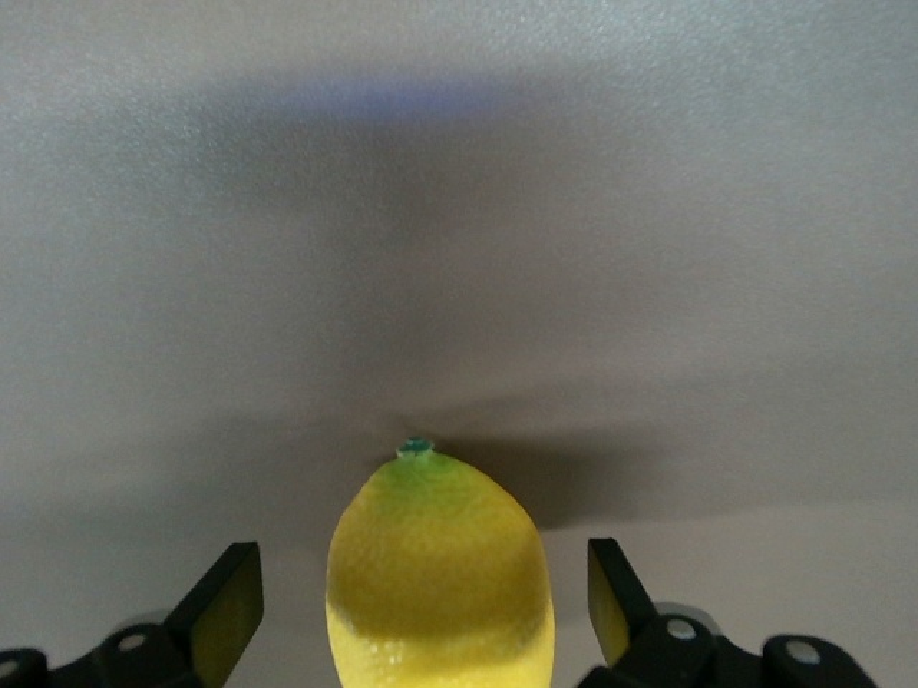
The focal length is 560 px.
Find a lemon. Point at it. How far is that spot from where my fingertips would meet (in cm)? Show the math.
Where the fingertips would meet: pixel (426, 548), depth ≈ 16.4 cm
Lemon: pixel (438, 594), depth ≈ 12.5 cm
Ahead = object depth − fingertip depth = 12.5 − 16.4 = -3.9 cm
Right of the fingertips ≈ 0.5 cm
Down from the fingertips ≈ -0.4 cm
Straight-line distance = √(ahead² + right² + down²) = √((-3.9)² + 0.5² + (-0.4)²) = 4.0 cm
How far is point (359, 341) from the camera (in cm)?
15.0
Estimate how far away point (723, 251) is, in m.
0.131
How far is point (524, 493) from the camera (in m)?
0.167
